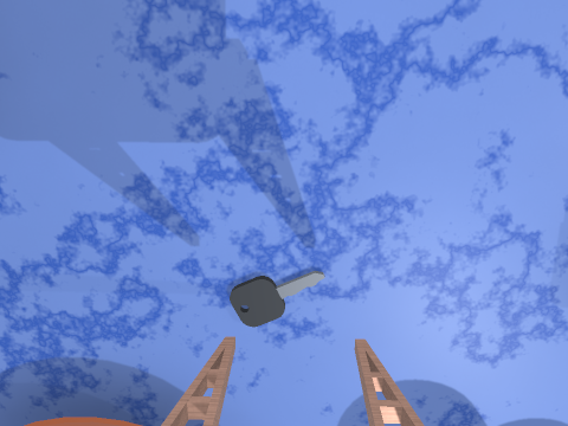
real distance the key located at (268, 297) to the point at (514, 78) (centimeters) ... 13.1
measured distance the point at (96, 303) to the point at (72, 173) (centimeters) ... 6.2
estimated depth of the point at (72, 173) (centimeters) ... 17.0
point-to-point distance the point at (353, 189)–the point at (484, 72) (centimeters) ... 6.5
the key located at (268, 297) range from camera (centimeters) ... 18.3
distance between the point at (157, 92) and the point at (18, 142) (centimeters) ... 6.1
